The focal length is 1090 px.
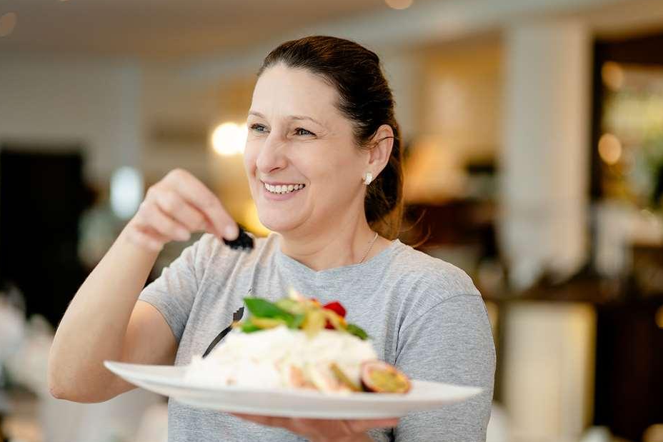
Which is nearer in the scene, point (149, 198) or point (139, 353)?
point (149, 198)

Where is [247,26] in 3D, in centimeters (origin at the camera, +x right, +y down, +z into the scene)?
(-78, -181, 1019)

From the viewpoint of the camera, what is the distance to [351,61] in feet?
4.84

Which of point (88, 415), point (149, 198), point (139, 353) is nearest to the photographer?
point (149, 198)

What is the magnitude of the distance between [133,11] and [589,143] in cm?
400

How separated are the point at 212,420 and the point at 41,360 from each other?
14.6 feet

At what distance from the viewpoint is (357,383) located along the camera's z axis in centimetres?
113

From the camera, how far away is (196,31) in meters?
10.5

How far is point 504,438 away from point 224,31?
7208 millimetres

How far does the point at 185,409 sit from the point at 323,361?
0.38m

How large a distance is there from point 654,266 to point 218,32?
5321mm

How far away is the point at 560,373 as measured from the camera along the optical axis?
787cm

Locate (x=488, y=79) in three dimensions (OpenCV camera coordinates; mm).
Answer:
(1623, -1464, 11293)

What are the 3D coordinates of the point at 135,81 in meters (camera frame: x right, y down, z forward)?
(-2.43, -1.73, 13.54)

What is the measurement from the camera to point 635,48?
8.24 metres

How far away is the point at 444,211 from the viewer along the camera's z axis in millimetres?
8174

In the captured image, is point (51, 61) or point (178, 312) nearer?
point (178, 312)

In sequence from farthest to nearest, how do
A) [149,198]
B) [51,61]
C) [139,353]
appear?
[51,61] > [139,353] > [149,198]

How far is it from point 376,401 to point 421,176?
24.5 feet

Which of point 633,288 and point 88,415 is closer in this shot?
point 88,415

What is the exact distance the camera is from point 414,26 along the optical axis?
8721 millimetres

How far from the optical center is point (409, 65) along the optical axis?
9347 mm

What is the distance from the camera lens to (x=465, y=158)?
1144 cm
